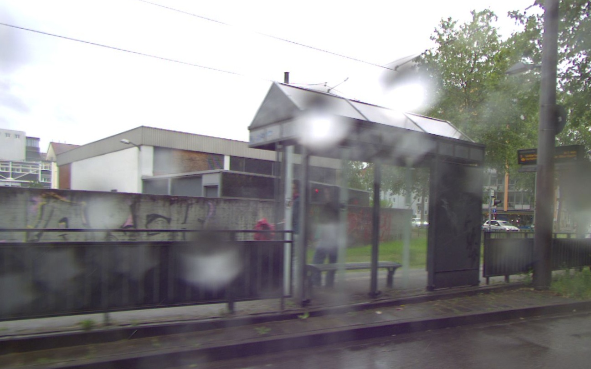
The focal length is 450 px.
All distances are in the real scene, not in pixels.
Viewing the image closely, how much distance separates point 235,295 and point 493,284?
17.6ft

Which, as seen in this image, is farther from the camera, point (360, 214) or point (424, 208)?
point (360, 214)

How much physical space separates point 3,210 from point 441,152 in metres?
11.1

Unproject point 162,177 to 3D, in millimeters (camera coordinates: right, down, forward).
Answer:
(-5524, -260, 18861)

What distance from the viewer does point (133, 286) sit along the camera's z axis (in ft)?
16.0

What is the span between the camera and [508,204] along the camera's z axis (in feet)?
235

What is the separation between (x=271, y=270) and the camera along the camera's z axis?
5816 mm

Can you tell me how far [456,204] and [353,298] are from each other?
9.51 ft

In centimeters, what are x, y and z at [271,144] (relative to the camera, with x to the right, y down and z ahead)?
(-41, -65, 768)

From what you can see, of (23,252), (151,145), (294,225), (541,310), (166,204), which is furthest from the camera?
(151,145)

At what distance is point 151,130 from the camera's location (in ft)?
68.3

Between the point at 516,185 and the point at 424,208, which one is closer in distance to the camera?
the point at 424,208

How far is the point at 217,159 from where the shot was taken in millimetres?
23078

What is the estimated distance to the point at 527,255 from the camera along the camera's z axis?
9.55m

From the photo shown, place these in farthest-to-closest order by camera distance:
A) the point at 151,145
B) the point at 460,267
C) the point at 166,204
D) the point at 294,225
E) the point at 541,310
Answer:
the point at 151,145, the point at 166,204, the point at 460,267, the point at 541,310, the point at 294,225

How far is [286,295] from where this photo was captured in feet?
19.7

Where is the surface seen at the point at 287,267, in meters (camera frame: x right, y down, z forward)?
(-0.11, 1.06, 5.86)

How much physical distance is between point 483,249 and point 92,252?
1053 cm

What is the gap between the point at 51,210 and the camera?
12527mm

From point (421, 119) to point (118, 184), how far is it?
17560mm

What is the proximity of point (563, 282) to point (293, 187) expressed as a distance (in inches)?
230

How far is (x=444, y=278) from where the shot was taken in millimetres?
7826

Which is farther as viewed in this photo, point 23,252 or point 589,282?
point 23,252
